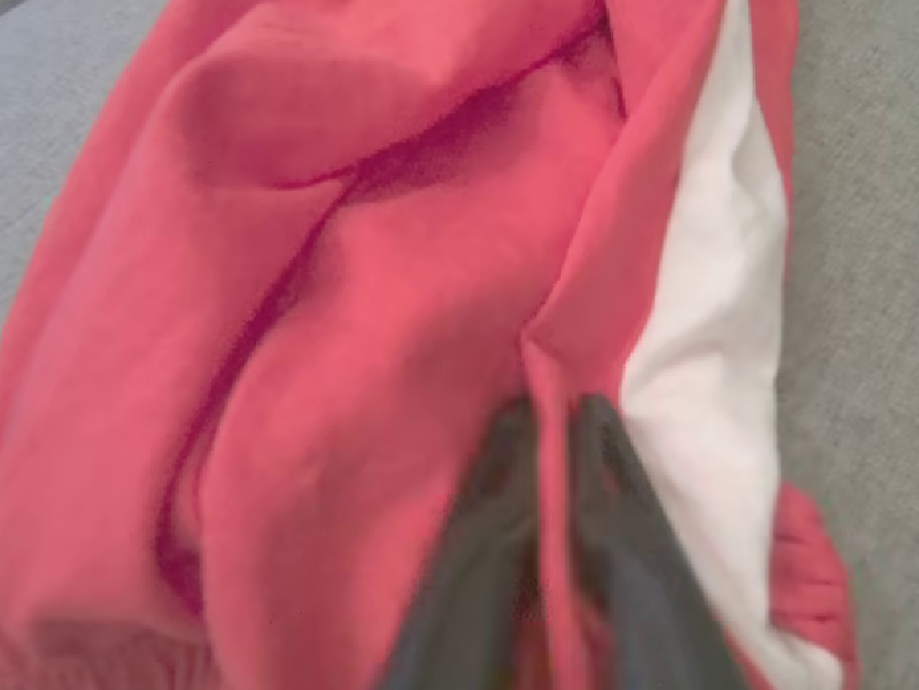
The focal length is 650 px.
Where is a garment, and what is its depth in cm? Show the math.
Pixel: (341, 254)
Endpoints: (3, 334), (779, 334)
Size in the image = 779 - 3 = 776 px
True size ≈ 13.2 cm
Distance = focal length × true size / size in the image = 650 × 13.2 / 776 = 11.1 cm
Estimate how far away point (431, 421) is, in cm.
9.6
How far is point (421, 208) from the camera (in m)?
0.12
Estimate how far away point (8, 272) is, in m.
0.14
